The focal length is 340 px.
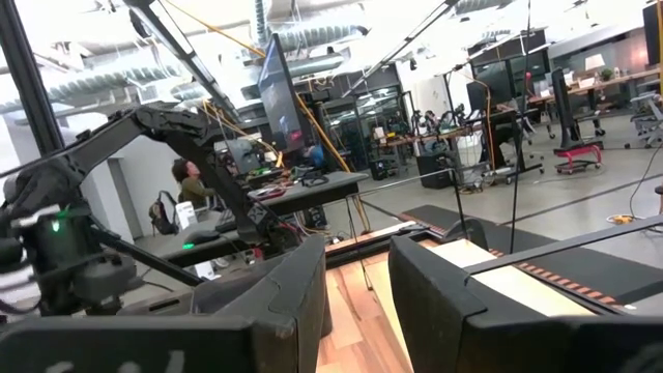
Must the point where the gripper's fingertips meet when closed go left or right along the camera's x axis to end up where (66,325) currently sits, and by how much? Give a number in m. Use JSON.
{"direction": "left", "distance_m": 0.038}

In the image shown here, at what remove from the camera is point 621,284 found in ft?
5.83

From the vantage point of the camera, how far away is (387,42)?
15.995ft

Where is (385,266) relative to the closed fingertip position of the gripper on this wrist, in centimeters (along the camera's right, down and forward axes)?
(9.0, 12.3, 49.8)

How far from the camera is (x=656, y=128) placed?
3820 millimetres

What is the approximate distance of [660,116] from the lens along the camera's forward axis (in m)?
3.70

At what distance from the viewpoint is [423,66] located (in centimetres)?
495.0

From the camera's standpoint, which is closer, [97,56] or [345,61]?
[97,56]

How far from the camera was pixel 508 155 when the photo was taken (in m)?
4.00

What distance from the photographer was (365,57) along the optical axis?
16.186 ft

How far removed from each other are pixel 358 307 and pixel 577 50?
555.0cm

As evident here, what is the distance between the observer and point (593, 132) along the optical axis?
457.1 centimetres

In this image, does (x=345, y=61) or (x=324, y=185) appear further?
(x=345, y=61)

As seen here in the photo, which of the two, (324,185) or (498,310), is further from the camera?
(324,185)

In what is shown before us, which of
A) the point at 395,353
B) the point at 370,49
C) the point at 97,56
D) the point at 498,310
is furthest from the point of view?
the point at 370,49

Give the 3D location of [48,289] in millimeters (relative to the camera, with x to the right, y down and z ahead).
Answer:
(-368, 132, 434)

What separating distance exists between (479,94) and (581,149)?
1303 mm

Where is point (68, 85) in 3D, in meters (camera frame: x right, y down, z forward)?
(-2.973, -1.170, 3.786)

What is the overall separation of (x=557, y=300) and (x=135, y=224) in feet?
17.05

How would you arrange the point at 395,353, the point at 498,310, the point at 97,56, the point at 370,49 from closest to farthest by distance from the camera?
the point at 498,310 < the point at 395,353 < the point at 97,56 < the point at 370,49

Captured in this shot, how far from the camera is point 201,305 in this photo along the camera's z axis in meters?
0.58

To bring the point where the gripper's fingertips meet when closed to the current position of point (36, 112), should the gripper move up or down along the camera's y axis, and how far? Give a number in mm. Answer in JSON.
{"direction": "up", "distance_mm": 170}

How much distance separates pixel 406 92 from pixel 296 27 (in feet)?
5.89

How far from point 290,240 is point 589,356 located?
2.472 feet

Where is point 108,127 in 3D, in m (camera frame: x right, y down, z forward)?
(-0.334, -0.091, 0.502)

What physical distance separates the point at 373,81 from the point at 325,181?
4187mm

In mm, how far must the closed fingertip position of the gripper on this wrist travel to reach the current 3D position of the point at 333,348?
424
